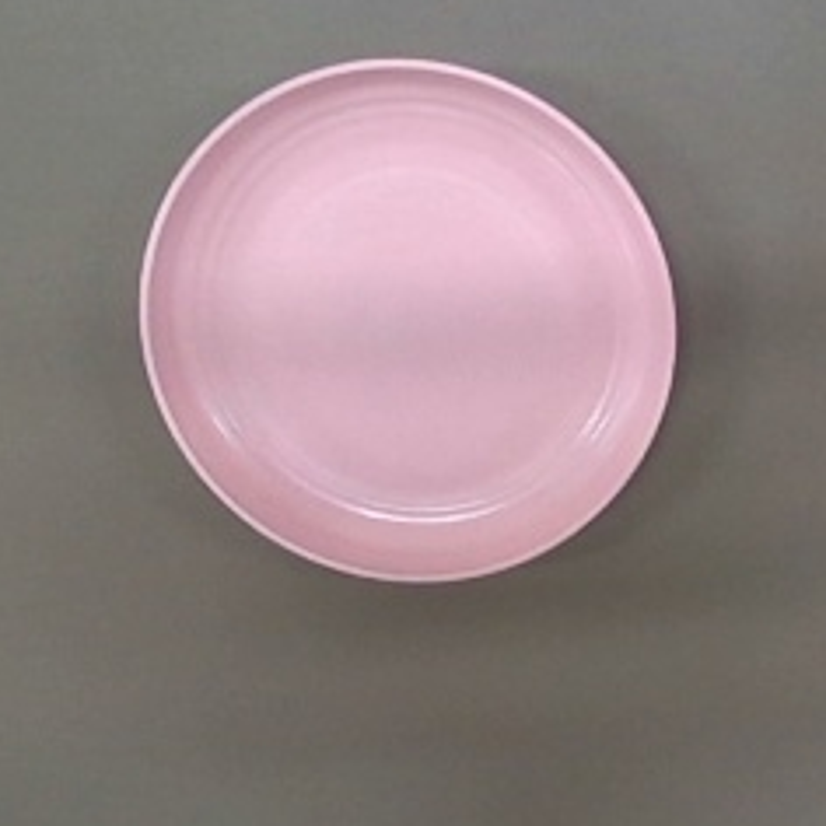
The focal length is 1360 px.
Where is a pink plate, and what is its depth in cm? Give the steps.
Location: (404, 278)
Opposite edges: (141, 320), (673, 320)
Size in the image = 673 - 141 = 532 px
Actual size ≈ 19.8 cm
Distance = focal length · actual size / size in the image = 1360 · 19.8 / 532 = 50.6 cm
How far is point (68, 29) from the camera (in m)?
0.484
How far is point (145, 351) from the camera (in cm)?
50.3
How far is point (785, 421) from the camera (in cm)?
54.7
